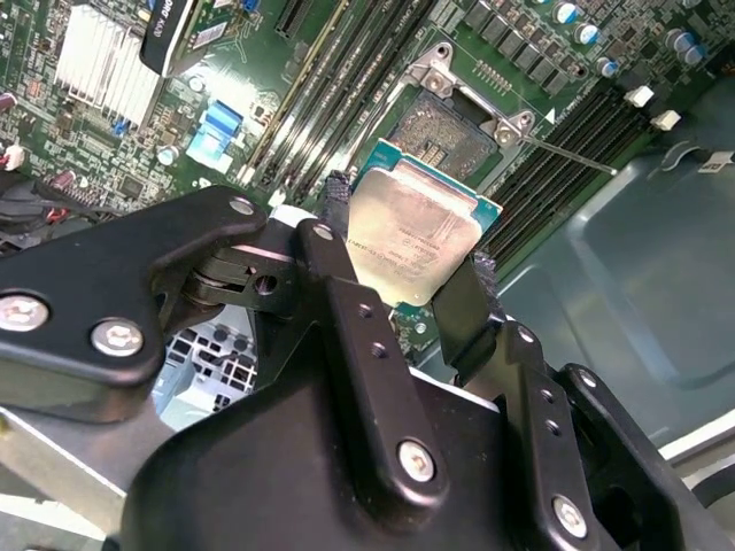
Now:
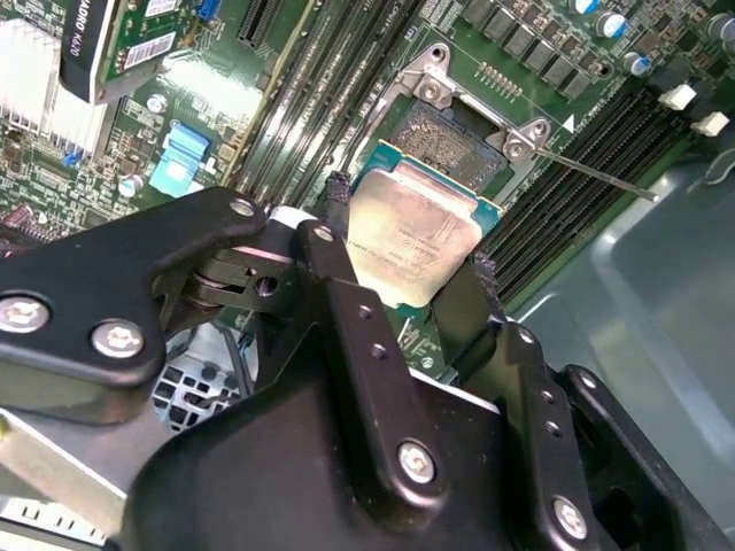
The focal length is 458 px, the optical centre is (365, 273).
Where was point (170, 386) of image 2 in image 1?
[186, 344]
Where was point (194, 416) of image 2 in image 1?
[208, 371]
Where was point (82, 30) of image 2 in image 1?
[165, 16]
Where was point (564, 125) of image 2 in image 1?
[546, 117]
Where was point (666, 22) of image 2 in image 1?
[632, 34]
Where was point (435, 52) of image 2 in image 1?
[440, 49]
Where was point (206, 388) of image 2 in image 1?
[218, 348]
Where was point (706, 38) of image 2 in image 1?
[664, 48]
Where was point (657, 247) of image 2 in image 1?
[621, 223]
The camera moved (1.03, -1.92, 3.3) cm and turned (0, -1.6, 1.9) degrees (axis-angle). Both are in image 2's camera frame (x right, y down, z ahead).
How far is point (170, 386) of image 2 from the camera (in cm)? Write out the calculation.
Match in image 1: (186, 344)
Lens distortion: small
Corrected for the turn = (186, 344) rotated by (0, 1.6, -1.9) degrees = (203, 349)
Shift in y = 349 - 386 = -37 px
Pixels from centre = 349 - 273 = 76 px
Depth = (focal length · move down - pixels from centre · move ahead) / shift = (458 · (-1.92) - 76 · 3.3) / (-37) = (-879.36 - 250.8) / (-37) = -1130.16 / (-37) = 30.5 cm
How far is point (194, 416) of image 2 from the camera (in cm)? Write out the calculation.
Match in image 1: (208, 371)
Lens distortion: small
Corrected for the turn = (208, 371) rotated by (0, 1.6, -1.9) degrees = (225, 375)
Shift in y = 375 - 416 = -41 px
Pixels from centre = 375 - 273 = 102 px
Depth = (focal length · move down - pixels from centre · move ahead) / shift = (458 · (-1.92) - 102 · 3.3) / (-41) = (-879.36 - 336.6) / (-41) = -1215.96 / (-41) = 29.7 cm
